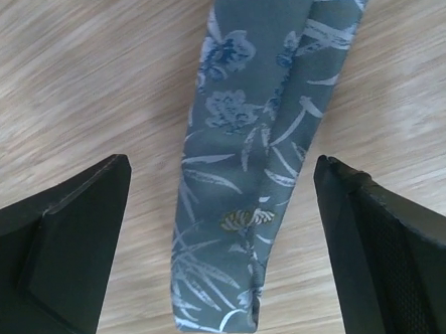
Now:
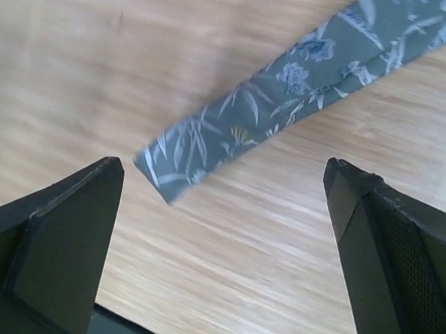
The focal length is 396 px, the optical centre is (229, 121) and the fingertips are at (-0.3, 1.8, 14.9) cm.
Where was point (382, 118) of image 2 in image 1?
[427, 98]
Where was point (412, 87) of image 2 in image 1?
[430, 35]
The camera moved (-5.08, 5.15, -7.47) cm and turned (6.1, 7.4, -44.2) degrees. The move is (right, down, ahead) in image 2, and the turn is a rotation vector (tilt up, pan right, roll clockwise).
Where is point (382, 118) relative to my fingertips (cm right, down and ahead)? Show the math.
In image 1: (427, 98)
Lens distortion: small
With the camera's turn undone = (427, 98) rotated by (-6.1, -7.4, 44.2) degrees = (321, 258)
Parallax in y = 258 - 118 = 140 px
Pixels from centre = 258 - 121 = 137 px
Depth = (focal length * move down - pixels from centre * move ahead) / parallax = (396 * 5.15 - 137 * (-7.47)) / 140 = (2039.4 - (-1023.39)) / 140 = 3062.79 / 140 = 21.9 cm
Right of the camera = (x - centre x) * depth / focal length = (382 - 229) * 21.9 / 396 = 8.5 cm
Down from the camera = (y - centre y) * depth / focal length = (118 - 121) * 21.9 / 396 = -0.2 cm
From the fingertips = (right, down, depth) - fingertips = (8.5, -0.2, 21.9) - (-0.3, 1.8, 14.9) = (8.8, -2.0, 7.0) cm
Would the fingertips close on that exact spot? no
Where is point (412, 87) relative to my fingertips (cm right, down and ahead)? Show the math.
In image 1: (430, 35)
Lens distortion: small
With the camera's turn undone = (430, 35) rotated by (-6.1, -7.4, 44.2) degrees = (362, 214)
Parallax in y = 214 - 87 = 127 px
Pixels from centre = 214 - 121 = 93 px
Depth = (focal length * move down - pixels from centre * move ahead) / parallax = (396 * 5.15 - 93 * (-7.47)) / 127 = (2039.4 - (-694.71)) / 127 = 2734.11 / 127 = 21.5 cm
Right of the camera = (x - centre x) * depth / focal length = (412 - 229) * 21.5 / 396 = 9.9 cm
Down from the camera = (y - centre y) * depth / focal length = (87 - 121) * 21.5 / 396 = -1.8 cm
From the fingertips = (right, down, depth) - fingertips = (9.9, -1.8, 21.5) - (-0.3, 1.8, 14.9) = (10.2, -3.6, 6.6) cm
Would the fingertips close on that exact spot? no
